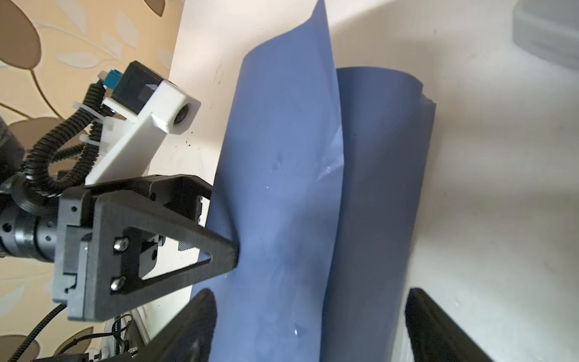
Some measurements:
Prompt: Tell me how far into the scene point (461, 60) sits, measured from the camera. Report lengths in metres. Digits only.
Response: 0.138

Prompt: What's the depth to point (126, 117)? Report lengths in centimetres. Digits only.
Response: 18.0

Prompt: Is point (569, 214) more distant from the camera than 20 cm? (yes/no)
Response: no

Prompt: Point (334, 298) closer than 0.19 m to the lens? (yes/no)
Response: yes

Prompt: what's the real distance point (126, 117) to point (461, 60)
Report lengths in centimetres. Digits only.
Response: 22.5

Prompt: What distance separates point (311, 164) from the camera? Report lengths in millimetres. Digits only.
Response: 121

